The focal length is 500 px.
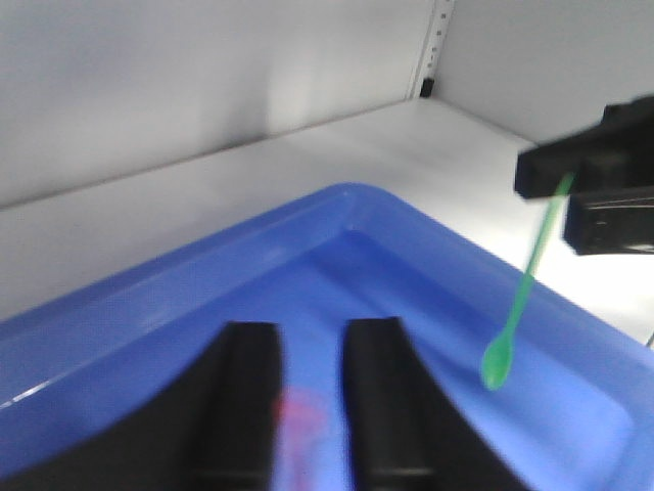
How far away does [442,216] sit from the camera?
1.389 ft

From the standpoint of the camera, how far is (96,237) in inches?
13.79

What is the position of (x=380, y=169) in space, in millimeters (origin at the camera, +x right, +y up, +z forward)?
(61, 51, 479)

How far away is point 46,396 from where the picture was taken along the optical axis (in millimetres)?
244

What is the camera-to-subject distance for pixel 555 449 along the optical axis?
25.3cm

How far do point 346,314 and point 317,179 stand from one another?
0.168m

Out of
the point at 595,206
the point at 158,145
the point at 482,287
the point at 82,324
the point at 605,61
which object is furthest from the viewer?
the point at 605,61

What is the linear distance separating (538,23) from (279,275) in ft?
1.354

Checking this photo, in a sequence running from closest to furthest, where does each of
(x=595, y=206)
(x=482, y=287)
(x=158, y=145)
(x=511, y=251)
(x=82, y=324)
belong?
(x=595, y=206), (x=82, y=324), (x=482, y=287), (x=511, y=251), (x=158, y=145)

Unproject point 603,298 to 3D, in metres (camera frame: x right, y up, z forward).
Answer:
(0.203, -0.053, 0.361)

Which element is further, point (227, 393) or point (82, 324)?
point (82, 324)

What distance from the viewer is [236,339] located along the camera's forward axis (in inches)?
4.05

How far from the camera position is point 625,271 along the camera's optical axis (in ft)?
1.285

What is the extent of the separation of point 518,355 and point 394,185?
0.199m

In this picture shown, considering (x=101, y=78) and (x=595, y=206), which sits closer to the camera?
(x=595, y=206)

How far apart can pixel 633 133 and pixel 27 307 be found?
314mm

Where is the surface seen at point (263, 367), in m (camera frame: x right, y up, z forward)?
(-0.010, -0.027, 0.093)

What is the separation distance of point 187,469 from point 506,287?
0.931 feet

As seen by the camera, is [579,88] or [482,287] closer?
[482,287]

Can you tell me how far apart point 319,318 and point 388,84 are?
392 mm

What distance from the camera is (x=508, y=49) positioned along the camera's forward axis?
571 mm

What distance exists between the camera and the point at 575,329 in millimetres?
291

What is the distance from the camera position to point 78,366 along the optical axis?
258 mm
